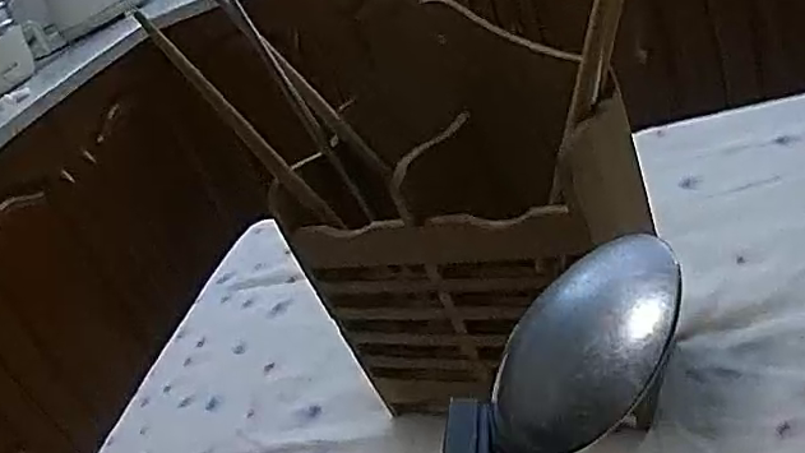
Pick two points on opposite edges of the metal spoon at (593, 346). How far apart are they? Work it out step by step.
Actual span ≈ 3.5 cm
Opposite edges: (500, 449), (675, 257)
Span in the image = √((675 − 500)² + (449 − 257)²) = 260 px
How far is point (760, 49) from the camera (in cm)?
125.7
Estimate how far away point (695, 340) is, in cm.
37.0
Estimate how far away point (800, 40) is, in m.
1.23
